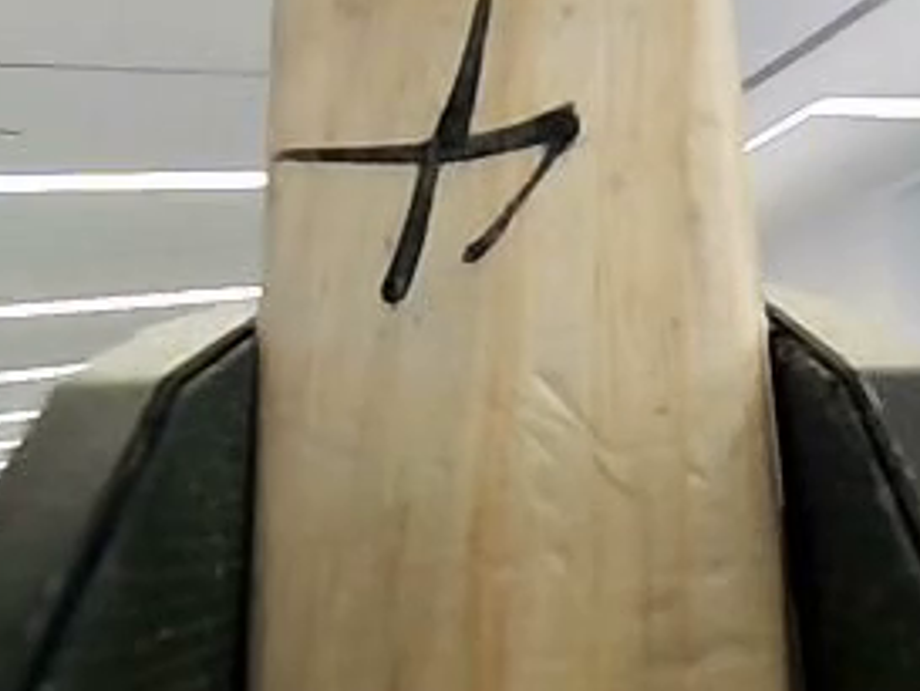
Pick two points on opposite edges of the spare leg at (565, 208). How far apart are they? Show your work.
True size ≈ 4.2 cm
Opposite edges: (267, 208), (749, 208)
Size in the image = 749 - 267 = 482 px
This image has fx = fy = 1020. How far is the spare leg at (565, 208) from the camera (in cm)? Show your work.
Depth = focal length × true size / size in the image = 1020 × 4.2 / 482 = 8.9 cm
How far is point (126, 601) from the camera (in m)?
0.063
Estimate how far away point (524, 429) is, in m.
0.079
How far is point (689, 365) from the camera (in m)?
0.080
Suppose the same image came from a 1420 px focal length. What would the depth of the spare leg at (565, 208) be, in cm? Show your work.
Depth = focal length × true size / size in the image = 1420 × 4.2 / 482 = 12.4 cm
